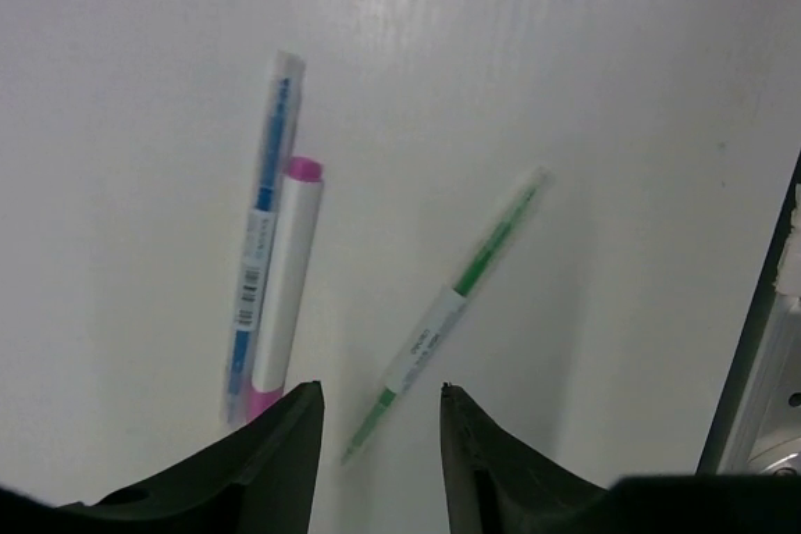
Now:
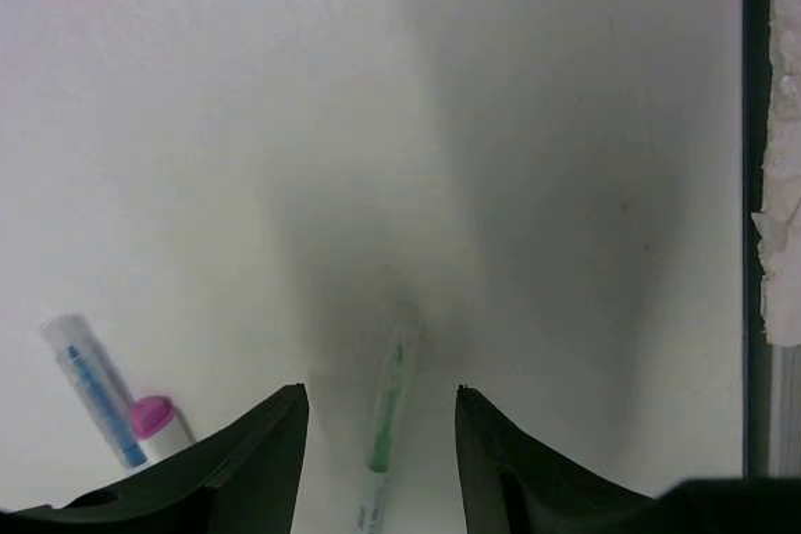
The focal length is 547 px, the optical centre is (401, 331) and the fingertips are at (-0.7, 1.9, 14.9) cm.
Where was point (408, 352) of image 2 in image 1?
[535, 193]
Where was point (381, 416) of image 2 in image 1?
[485, 244]
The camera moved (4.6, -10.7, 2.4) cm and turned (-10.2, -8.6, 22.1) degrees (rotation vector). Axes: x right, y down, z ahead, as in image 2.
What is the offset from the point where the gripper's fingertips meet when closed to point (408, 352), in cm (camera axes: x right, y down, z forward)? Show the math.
In image 1: (535, 193)
Lens distortion: small
With the camera's turn undone = (535, 193) rotated by (10.2, 8.6, -22.1) degrees = (547, 13)
Parallax in y = 13 - 352 = -339 px
Pixels from centre = 13 - 331 = -318 px
Depth = (focal length * move down - pixels from centre * move ahead) / parallax = (547 * (-10.7) - (-318) * 2.4) / (-339) = (-5852.9 - (-763.2)) / (-339) = -5089.7 / (-339) = 15.0 cm
Right of the camera = (x - centre x) * depth / focal length = (408 - 401) * 15.0 / 547 = 0.2 cm
Down from the camera = (y - centre y) * depth / focal length = (352 - 331) * 15.0 / 547 = 0.6 cm
Offset = (right, down, depth) - fingertips = (0.2, 0.6, 15.0) - (-0.7, 1.9, 14.9) = (0.9, -1.3, 0.1) cm
Between the fingers? maybe
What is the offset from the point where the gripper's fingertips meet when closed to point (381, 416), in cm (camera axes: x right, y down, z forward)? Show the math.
In image 1: (485, 244)
Lens distortion: small
With the camera's turn undone = (485, 244) rotated by (10.2, 8.6, -22.1) degrees = (514, 94)
Parallax in y = 94 - 416 = -322 px
Pixels from centre = 94 - 331 = -237 px
Depth = (focal length * move down - pixels from centre * move ahead) / parallax = (547 * (-10.7) - (-237) * 2.4) / (-322) = (-5852.9 - (-568.8)) / (-322) = -5284.1 / (-322) = 16.4 cm
Right of the camera = (x - centre x) * depth / focal length = (381 - 401) * 16.4 / 547 = -0.6 cm
Down from the camera = (y - centre y) * depth / focal length = (416 - 331) * 16.4 / 547 = 2.5 cm
Offset = (right, down, depth) - fingertips = (-0.6, 2.5, 16.4) - (-0.7, 1.9, 14.9) = (0.1, 0.6, 1.5) cm
Between the fingers? maybe
